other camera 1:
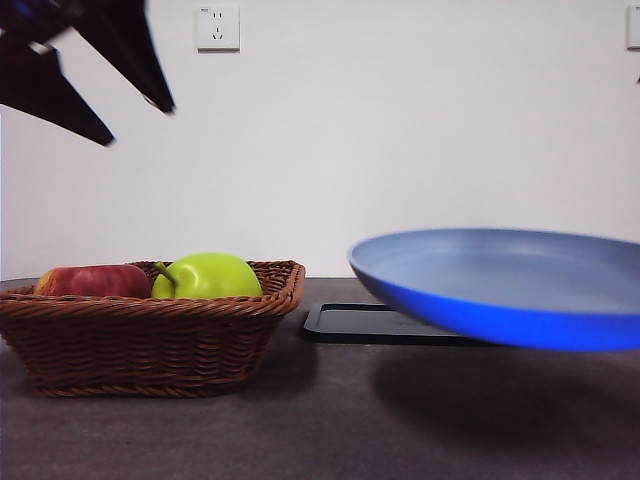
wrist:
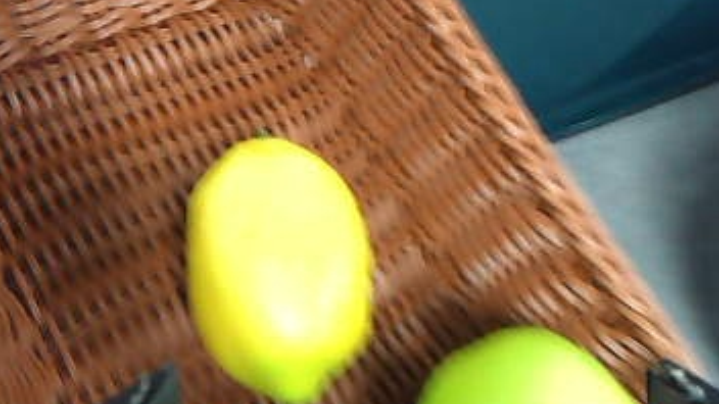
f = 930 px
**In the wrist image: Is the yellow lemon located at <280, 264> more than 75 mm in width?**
no

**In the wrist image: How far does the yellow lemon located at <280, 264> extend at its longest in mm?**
about 79 mm

